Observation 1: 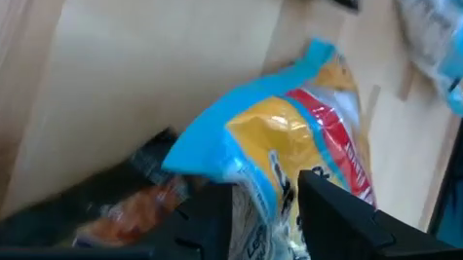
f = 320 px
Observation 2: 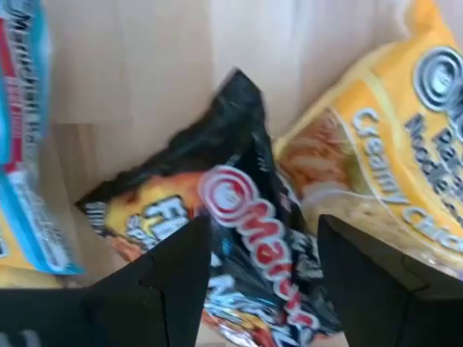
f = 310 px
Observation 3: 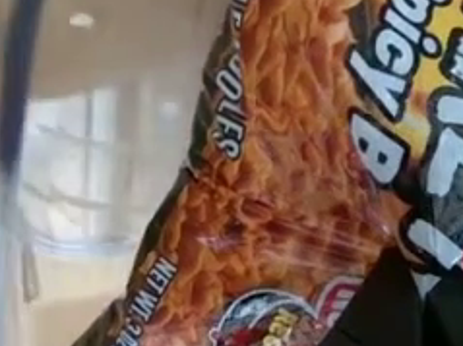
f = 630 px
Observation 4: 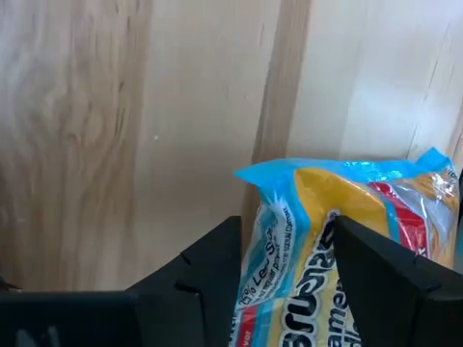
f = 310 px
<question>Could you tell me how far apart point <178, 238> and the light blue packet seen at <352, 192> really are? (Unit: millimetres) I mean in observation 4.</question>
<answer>67 mm.</answer>
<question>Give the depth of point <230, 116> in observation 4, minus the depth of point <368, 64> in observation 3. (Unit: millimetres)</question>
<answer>24 mm.</answer>
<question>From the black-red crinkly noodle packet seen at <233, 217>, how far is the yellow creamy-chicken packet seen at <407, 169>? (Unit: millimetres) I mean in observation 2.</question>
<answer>72 mm.</answer>
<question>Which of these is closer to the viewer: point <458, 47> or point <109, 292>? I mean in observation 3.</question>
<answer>Point <458, 47>.</answer>
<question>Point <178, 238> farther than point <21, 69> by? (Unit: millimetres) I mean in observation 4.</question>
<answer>31 mm.</answer>
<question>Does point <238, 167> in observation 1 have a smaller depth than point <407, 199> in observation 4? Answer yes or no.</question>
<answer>Yes.</answer>
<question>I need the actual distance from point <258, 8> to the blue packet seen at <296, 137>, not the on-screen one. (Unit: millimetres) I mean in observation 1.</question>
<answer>72 mm.</answer>
